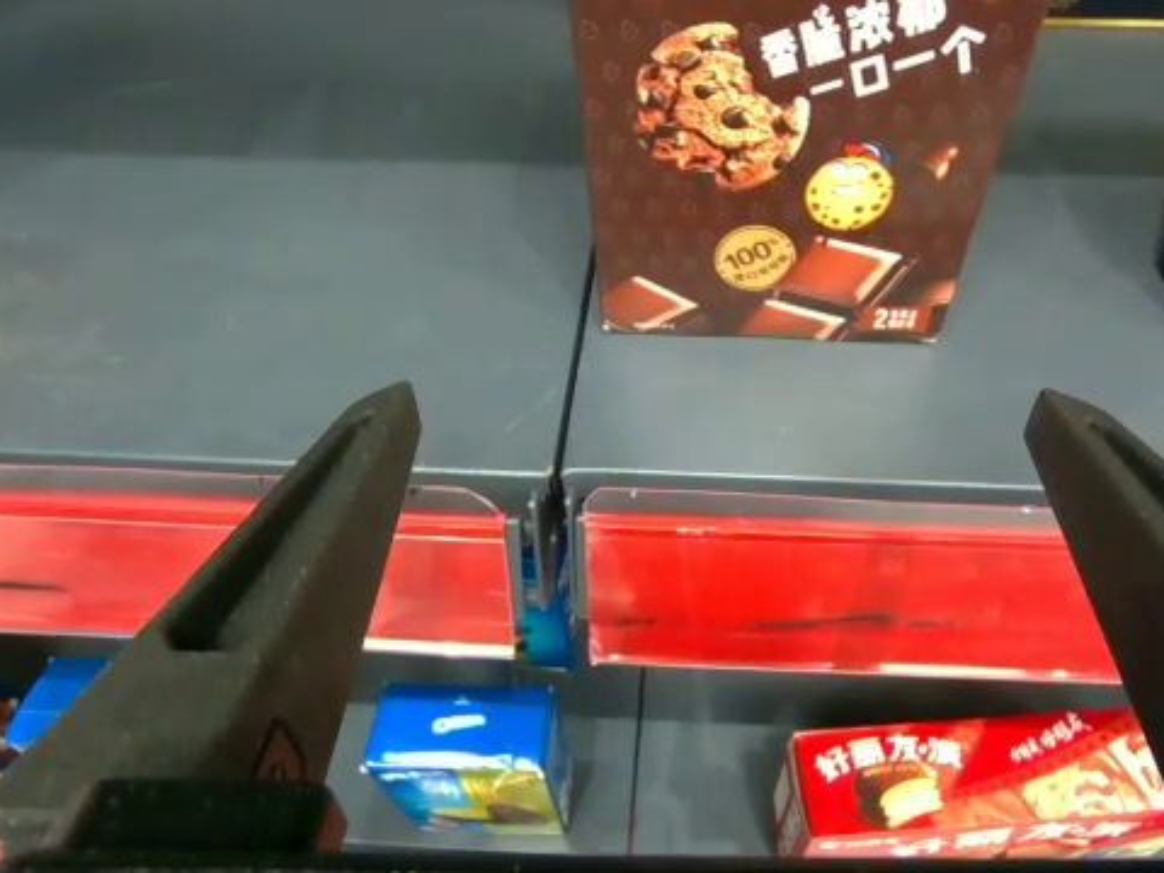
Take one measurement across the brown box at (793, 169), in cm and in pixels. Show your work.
Real size ≈ 9.2 cm
Opposite edges: (590, 169), (993, 169)
Size in pixels = 993 − 590 = 403 px
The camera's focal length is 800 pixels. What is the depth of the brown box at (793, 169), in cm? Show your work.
Depth = focal length × real size ÷ size in pixels = 800 × 9.2 ÷ 403 = 18.3 cm
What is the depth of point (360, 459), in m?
0.100
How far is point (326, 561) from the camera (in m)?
0.086
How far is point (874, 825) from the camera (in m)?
0.406
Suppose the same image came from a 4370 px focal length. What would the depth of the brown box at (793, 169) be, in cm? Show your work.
Depth = focal length × real size ÷ size in pixels = 4370 × 9.2 ÷ 403 = 99.8 cm
